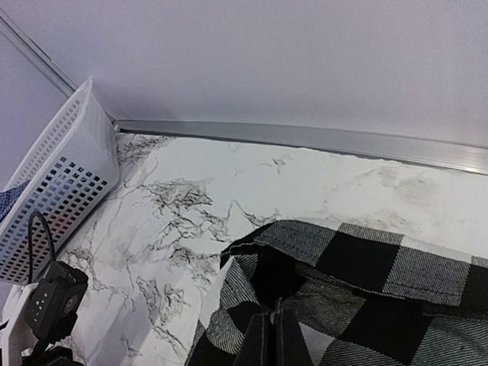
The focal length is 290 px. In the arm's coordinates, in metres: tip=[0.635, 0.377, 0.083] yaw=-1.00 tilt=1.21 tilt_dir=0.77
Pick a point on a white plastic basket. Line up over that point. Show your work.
White plastic basket: pixel (70, 165)
Going straight down, the gripper lands at: (311, 340)
Offset right in the image ≈ -0.248 m
Offset up in the image ≈ 0.180 m
Image right, in the arm's axes = (cos(yaw), sin(yaw)) = (cos(-1.00), sin(-1.00)) = (0.540, -0.841)
Image up, in the arm's axes = (-sin(yaw), cos(yaw)) = (0.841, 0.540)
Move = offset right · image right + offset up · image up = -0.248 · (0.540, -0.841) + 0.180 · (0.841, 0.540) = (0.017, 0.306) m
Target = tip + move = (0.635, 0.377) + (0.017, 0.306) = (0.652, 0.683) m
Distance to move = √(0.017² + 0.306²) = 0.306 m
Lined up already (within 0.02 m)? 0.306 ≥ 0.02, so no
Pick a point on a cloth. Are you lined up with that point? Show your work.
Cloth: pixel (390, 306)
Going straight down, the gripper lands at: (311, 340)
Offset right in the image ≈ 0.041 m
Offset up in the image ≈ 0.010 m
Image right, in the arm's axes = (cos(yaw), sin(yaw)) = (cos(-1.00), sin(-1.00)) = (0.540, -0.841)
Image up, in the arm's axes = (-sin(yaw), cos(yaw)) = (0.841, 0.540)
Move = offset right · image right + offset up · image up = 0.041 · (0.540, -0.841) + 0.010 · (0.841, 0.540) = (0.031, -0.029) m
Target = tip + move = (0.635, 0.377) + (0.031, -0.029) = (0.666, 0.348) m
Distance to move = √(0.031² + (-0.029)²) = 0.042 m
Lined up (within 0.02 m)? 0.042 ≥ 0.02, so no
